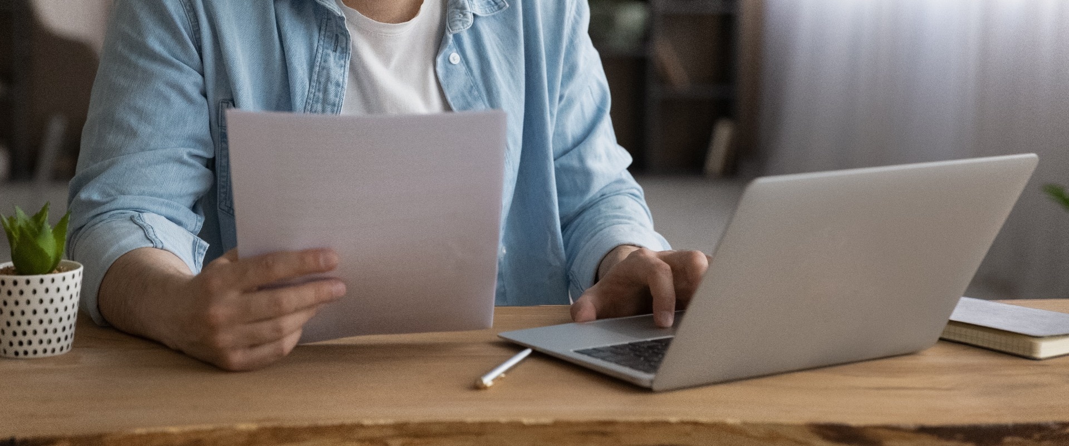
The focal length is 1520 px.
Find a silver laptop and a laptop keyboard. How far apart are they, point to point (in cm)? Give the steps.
Silver laptop: pixel (817, 274), depth: about 110.4 cm
Laptop keyboard: pixel (633, 354), depth: about 118.5 cm
Difference in the image plane: about 14.4 cm
Depth difference = 118.5 - 110.4 = 8.1 cm
Distance = sqrt(difference in the image plane^2 + depth difference^2) = sqrt(14.4^2 + 8.1^2) = 16.5 cm
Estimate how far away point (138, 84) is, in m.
1.467
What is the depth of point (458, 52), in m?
1.666
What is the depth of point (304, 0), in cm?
158.6
